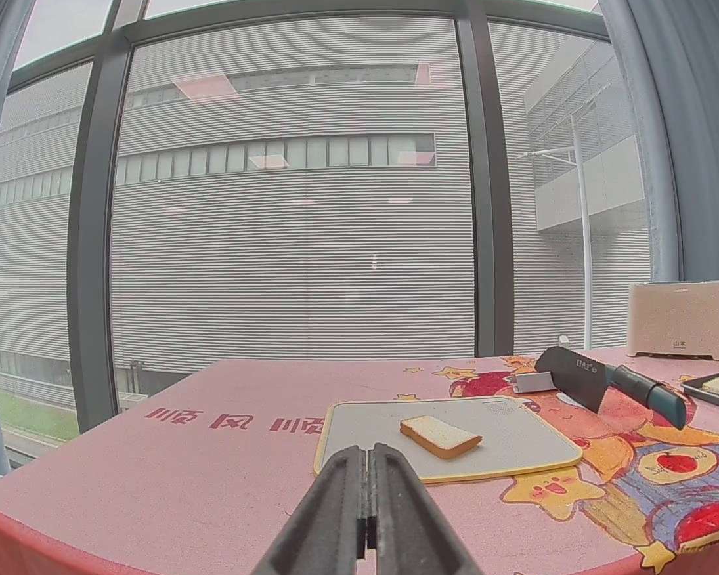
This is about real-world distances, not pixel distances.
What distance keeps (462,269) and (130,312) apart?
4.094ft

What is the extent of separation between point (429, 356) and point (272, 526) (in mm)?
988

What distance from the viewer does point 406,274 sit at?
1.152 metres

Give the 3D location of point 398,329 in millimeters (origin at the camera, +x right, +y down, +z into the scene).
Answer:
(131, 140, 1156)

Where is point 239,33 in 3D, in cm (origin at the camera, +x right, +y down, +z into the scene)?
(-48.1, -101.5, 113.3)

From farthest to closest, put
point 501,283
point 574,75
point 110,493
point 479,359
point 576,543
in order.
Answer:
1. point 574,75
2. point 501,283
3. point 479,359
4. point 110,493
5. point 576,543

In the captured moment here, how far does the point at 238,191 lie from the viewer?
3.787ft

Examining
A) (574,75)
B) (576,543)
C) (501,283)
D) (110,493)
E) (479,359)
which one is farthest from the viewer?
(574,75)

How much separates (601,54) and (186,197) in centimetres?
174.9

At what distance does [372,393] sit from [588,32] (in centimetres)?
159.8

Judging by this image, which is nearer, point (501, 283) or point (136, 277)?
point (501, 283)

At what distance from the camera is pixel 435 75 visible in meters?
1.133

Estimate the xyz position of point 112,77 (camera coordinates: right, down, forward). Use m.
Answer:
(-1.015, -0.856, 1.076)

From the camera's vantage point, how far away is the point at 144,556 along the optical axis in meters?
0.165

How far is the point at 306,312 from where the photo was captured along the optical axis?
45.69 inches

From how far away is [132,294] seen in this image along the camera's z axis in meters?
1.178

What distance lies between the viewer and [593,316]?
1.092 metres

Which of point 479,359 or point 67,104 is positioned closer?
point 479,359

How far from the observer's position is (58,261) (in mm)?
1136

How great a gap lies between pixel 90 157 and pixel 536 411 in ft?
5.024

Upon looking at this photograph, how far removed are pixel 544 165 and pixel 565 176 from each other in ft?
0.290

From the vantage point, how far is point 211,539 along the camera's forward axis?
0.193 metres

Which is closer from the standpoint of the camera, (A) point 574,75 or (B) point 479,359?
(B) point 479,359
